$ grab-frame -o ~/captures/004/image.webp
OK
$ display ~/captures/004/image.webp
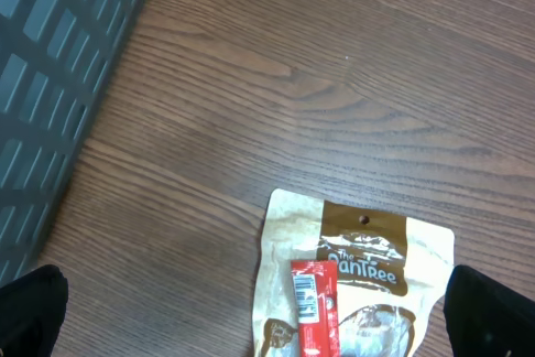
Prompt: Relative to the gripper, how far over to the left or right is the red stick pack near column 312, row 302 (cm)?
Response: 4.4 centimeters right

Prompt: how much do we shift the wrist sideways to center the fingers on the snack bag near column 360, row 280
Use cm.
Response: 8.2 centimeters right

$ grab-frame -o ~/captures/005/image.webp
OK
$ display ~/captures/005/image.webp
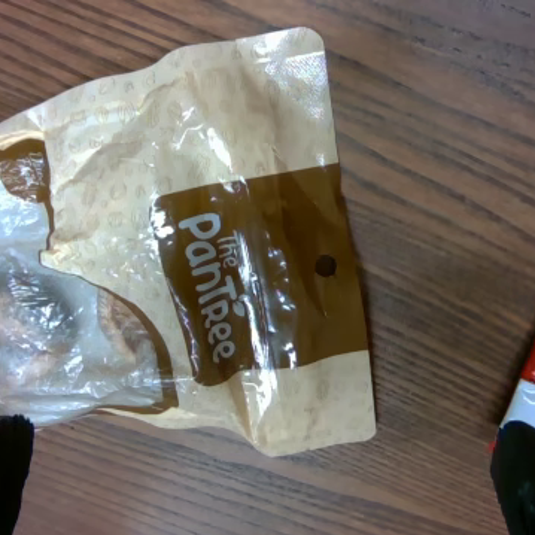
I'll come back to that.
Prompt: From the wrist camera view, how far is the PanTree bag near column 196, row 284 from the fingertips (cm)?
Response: roughly 7.7 centimeters

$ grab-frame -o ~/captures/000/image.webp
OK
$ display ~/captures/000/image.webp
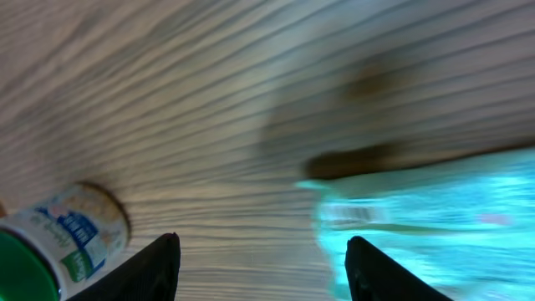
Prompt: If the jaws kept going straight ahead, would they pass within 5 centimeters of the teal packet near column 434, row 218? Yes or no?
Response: no

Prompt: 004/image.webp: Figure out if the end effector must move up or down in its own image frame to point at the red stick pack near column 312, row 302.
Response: down

